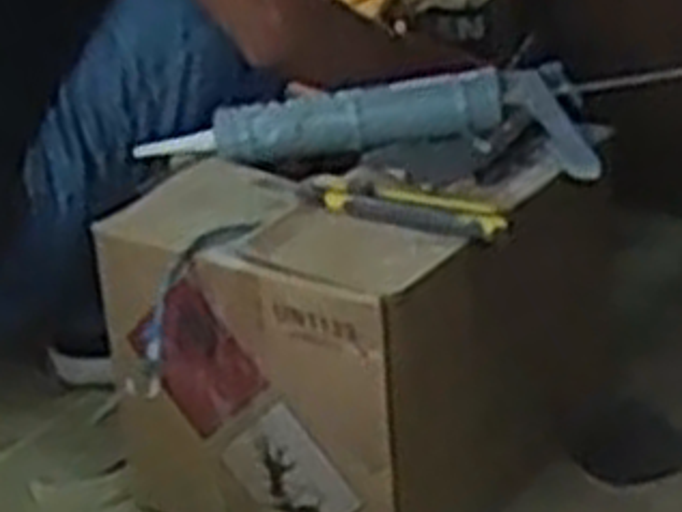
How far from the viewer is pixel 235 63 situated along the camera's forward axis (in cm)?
133.5

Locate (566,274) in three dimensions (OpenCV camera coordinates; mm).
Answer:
(216, 17, 1523)

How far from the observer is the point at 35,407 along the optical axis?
58.04 inches

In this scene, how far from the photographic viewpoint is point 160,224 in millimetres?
1204

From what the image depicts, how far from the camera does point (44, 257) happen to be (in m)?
1.37

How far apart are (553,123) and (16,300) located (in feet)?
1.62

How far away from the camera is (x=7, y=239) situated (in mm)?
1352

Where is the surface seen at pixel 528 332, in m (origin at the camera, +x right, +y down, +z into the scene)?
(0.178, 0.073, 1.514)

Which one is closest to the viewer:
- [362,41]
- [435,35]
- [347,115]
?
[347,115]

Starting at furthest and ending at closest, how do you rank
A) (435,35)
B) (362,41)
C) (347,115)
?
1. (435,35)
2. (362,41)
3. (347,115)

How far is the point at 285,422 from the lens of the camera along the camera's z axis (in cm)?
117.3

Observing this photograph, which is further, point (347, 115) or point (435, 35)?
point (435, 35)

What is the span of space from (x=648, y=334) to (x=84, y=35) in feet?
1.91

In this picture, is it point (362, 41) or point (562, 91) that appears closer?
point (562, 91)

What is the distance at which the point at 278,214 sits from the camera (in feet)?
3.87

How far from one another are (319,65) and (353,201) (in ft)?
0.82

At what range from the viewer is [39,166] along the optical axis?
1.34 m

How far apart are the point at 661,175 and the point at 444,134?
358 millimetres

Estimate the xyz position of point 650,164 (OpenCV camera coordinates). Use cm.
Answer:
(30.3, -9.0, 155.2)

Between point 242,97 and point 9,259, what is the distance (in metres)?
0.24

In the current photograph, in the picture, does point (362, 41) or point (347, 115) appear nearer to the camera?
point (347, 115)

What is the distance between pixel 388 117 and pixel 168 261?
0.23 m

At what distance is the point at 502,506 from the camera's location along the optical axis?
1.26 meters
